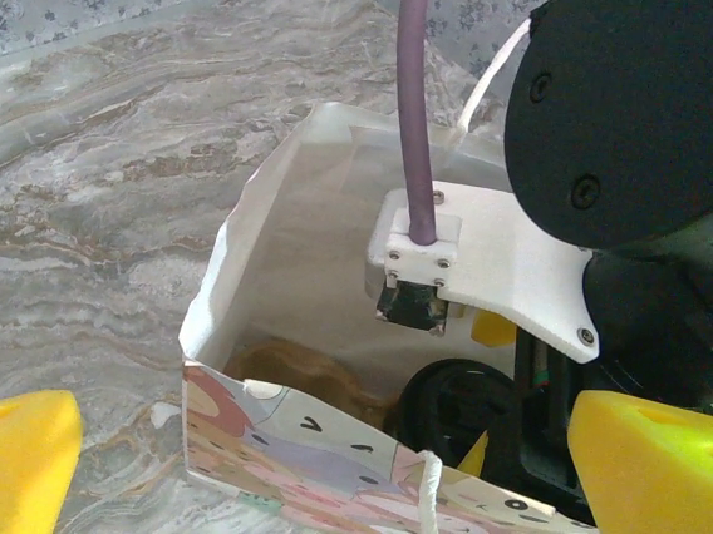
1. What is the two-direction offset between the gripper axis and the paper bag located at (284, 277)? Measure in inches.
left 0.9 and down 3.3
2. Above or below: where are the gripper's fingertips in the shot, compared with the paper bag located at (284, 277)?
below
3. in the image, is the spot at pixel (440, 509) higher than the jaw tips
no
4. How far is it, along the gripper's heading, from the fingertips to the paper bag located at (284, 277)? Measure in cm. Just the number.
19.3
